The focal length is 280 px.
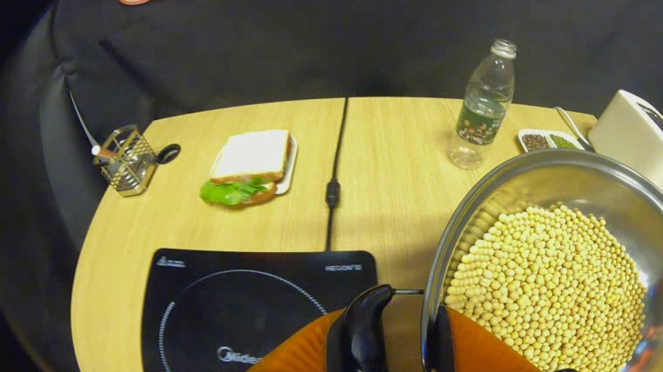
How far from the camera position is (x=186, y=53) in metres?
0.527

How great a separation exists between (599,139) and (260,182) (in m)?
0.649

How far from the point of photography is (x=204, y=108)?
0.648 meters

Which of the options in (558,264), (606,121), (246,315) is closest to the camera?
(558,264)

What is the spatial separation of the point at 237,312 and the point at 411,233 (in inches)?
9.16

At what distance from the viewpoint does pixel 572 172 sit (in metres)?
0.162

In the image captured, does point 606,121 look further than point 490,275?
Yes

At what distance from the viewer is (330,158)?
0.443 meters

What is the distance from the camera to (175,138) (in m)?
0.569

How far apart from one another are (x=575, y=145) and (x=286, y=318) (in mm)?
607

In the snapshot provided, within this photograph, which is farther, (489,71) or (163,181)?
(163,181)

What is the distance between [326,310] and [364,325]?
13.9 centimetres

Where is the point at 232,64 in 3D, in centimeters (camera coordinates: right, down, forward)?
(-23.9, -30.8, 55.3)

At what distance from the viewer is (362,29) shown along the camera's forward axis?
17.30 inches

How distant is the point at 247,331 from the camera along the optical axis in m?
0.229

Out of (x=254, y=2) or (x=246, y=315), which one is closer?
(x=246, y=315)

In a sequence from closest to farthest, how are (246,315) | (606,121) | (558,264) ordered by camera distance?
(558,264), (246,315), (606,121)

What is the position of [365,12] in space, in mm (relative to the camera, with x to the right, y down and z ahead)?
(41, -352, 405)

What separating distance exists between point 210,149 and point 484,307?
1.759 feet

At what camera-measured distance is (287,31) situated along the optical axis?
0.470 metres

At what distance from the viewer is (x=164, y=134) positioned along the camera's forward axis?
0.590m

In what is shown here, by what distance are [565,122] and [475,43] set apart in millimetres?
322

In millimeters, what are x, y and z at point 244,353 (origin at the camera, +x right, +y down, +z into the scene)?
(-93, 176, 212)
